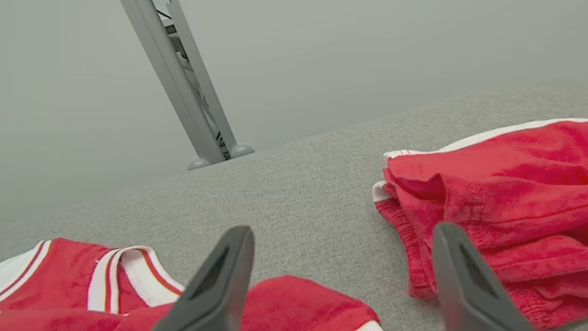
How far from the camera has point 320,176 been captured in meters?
0.346

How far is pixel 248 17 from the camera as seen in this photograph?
2.034 ft

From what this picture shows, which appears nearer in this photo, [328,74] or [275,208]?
[275,208]

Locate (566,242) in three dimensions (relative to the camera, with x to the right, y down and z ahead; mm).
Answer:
(116, 33, 180)

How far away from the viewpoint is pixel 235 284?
9.1cm

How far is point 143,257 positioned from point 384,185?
0.553ft

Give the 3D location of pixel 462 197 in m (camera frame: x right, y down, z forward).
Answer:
(0.069, 0.013, 0.177)

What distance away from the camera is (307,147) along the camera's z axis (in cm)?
40.7

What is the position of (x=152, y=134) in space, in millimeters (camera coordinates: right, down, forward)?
(-209, -45, 687)

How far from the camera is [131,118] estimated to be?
2.205ft

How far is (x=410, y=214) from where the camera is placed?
0.202m

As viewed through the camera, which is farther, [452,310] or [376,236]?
[376,236]

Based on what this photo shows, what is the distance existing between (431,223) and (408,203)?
0.046ft

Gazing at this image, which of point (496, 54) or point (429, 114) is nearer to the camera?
point (429, 114)

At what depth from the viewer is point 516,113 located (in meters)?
0.352

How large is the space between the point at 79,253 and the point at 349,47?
0.462m

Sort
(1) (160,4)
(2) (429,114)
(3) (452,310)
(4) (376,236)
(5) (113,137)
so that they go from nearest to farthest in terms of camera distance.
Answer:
(3) (452,310)
(4) (376,236)
(2) (429,114)
(1) (160,4)
(5) (113,137)

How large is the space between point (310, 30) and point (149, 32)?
0.715 ft

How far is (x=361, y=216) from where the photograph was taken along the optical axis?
28.4cm

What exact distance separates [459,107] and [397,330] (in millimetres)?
247

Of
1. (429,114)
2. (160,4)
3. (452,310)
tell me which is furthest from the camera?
(160,4)

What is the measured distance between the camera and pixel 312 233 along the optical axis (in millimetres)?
283

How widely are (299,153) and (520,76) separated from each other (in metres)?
0.468
